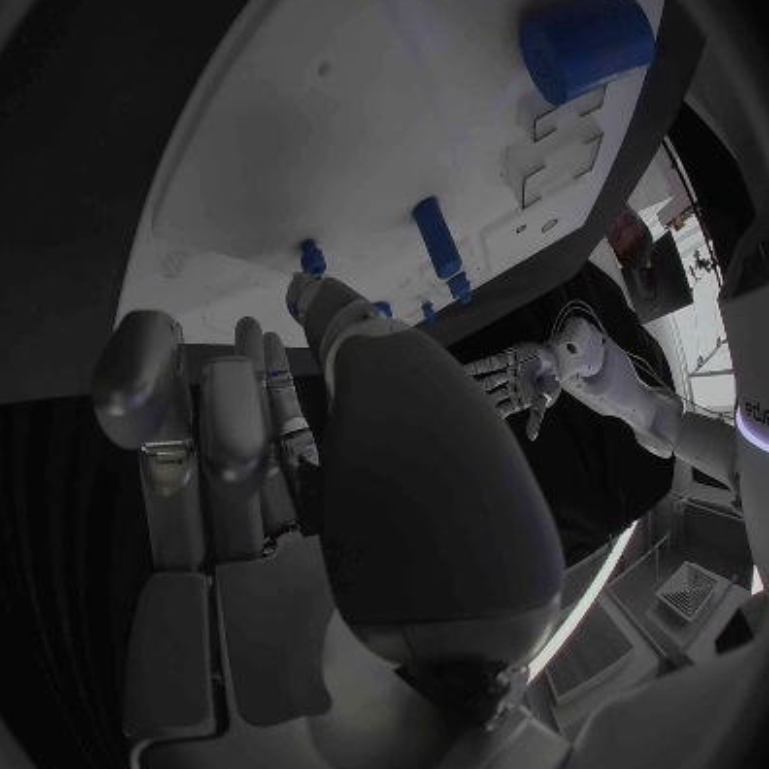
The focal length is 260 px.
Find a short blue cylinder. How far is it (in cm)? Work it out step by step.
Pixel: (428, 214)
Edge pixels: (422, 200), (451, 274)
Size in the image = √((451 - 422)² + (274 - 200)²) = 79 px
True size ≈ 3.9 cm
Depth = focal length × true size / size in the image = 260 × 3.9 / 79 = 12.8 cm
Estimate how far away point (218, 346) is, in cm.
22.2
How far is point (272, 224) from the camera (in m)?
0.111
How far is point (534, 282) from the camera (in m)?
0.455
